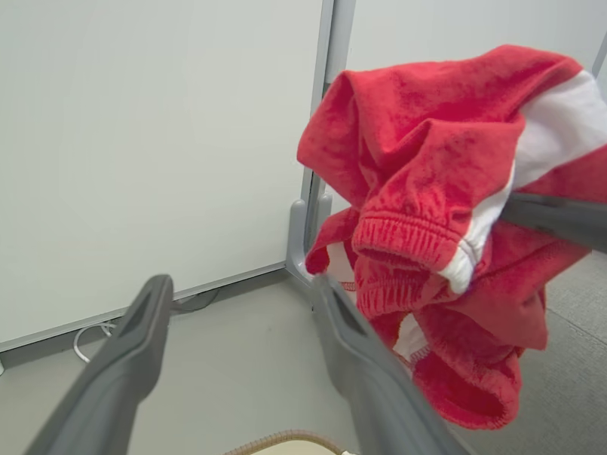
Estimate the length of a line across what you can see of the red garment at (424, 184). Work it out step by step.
Physical size ≈ 12.3 cm
Edge pixels: (313, 114), (560, 271)
Size in the image = sqrt((560 - 313)^2 + (271 - 114)^2) = 293 px
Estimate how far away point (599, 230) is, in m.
0.126
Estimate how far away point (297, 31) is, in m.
0.659
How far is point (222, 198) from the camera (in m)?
0.750
